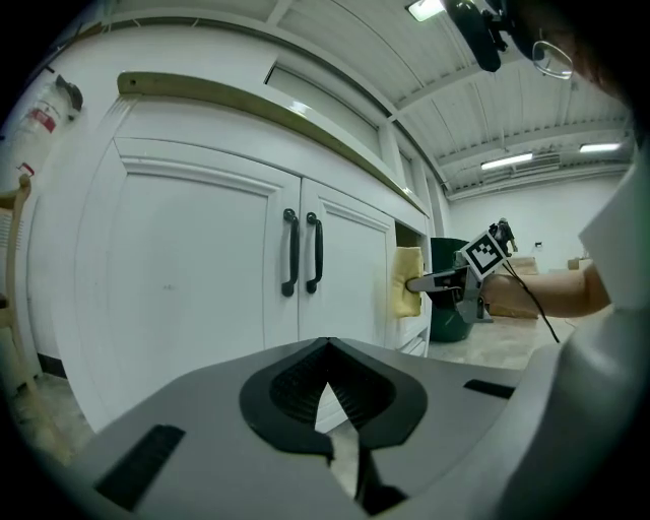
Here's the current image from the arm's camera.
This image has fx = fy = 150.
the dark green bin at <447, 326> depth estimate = 856 millimetres.
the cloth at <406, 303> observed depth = 297 millimetres.
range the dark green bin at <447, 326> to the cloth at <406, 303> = 951 millimetres.
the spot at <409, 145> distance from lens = 2178 millimetres.
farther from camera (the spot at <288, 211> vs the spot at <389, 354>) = The spot at <288, 211>.
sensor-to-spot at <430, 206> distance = 2316 millimetres.
